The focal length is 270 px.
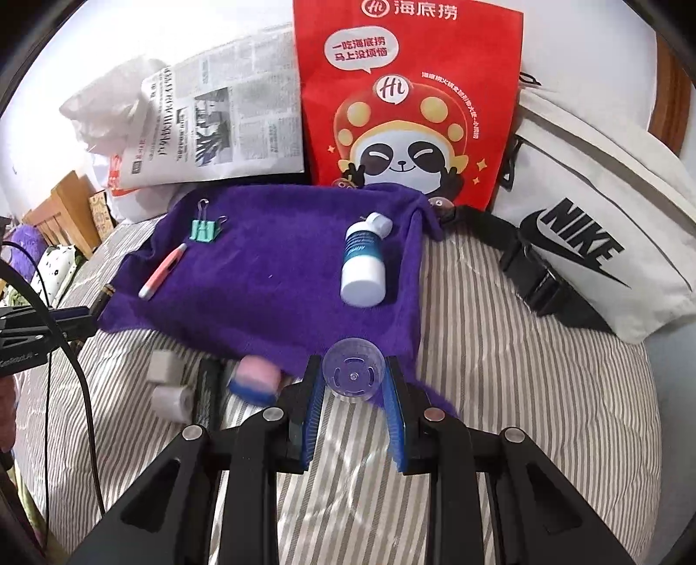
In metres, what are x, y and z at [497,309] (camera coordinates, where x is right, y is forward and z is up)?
(0.136, 0.227, -0.014)

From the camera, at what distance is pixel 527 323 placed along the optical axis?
0.705ft

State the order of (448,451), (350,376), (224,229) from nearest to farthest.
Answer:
(448,451) < (350,376) < (224,229)

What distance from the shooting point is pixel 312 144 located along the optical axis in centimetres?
27.7

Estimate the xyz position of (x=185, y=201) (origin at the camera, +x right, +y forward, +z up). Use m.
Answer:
(-0.244, 0.318, 0.137)

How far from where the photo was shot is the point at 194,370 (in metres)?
0.196

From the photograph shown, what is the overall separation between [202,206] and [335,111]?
0.649ft

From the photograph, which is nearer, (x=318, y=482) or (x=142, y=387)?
(x=318, y=482)

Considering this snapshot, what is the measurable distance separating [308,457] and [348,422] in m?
0.112

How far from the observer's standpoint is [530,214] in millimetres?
236

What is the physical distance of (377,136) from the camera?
251 millimetres

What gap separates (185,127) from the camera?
0.258 m

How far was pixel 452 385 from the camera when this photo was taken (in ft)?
0.608

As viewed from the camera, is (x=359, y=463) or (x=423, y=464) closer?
(x=423, y=464)

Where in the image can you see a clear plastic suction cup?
(355, 374)

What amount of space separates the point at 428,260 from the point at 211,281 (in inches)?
9.00

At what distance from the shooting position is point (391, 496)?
13.6cm

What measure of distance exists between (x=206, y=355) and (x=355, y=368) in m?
0.157
